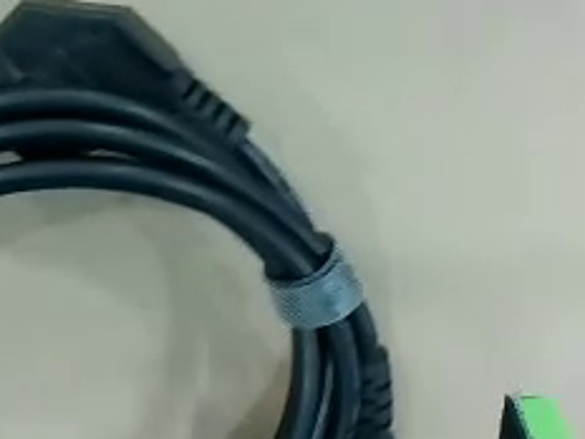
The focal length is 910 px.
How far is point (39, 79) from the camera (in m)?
0.205
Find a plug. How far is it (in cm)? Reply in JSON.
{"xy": [54, 44], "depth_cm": 20.6}
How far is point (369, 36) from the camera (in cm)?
24.3
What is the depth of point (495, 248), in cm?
25.6
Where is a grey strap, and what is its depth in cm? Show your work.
Position in the image: (316, 301)
Edges: (283, 316), (353, 272)
Size in pixels = √((353 − 283)² + (316 − 272)²) = 83 px
True size ≈ 2.0 cm
Distance from the camera = focal length × true size ÷ size in pixels = 910 × 2.0 ÷ 83 = 21.9 cm
